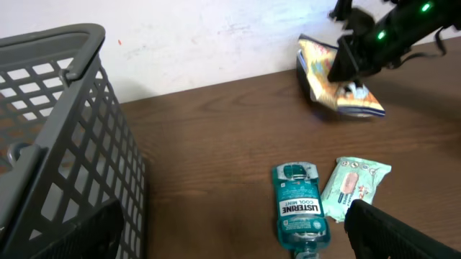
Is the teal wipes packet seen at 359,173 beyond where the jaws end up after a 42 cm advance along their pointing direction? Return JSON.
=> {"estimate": false}
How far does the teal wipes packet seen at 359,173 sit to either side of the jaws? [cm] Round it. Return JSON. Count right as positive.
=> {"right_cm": 20}
